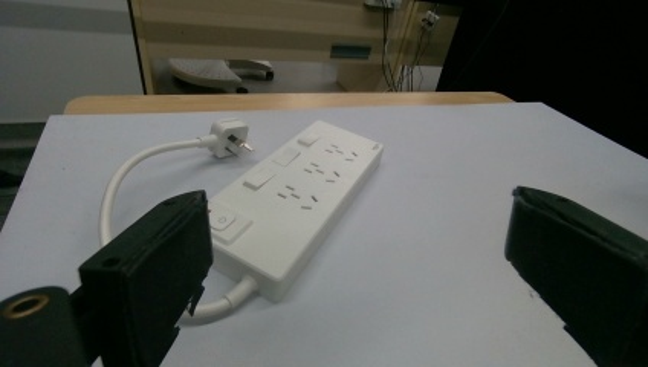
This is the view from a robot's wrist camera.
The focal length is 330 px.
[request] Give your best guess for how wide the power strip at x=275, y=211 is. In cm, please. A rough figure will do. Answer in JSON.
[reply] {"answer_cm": 9}
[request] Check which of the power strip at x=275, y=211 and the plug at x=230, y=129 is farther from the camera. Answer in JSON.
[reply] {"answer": "plug"}
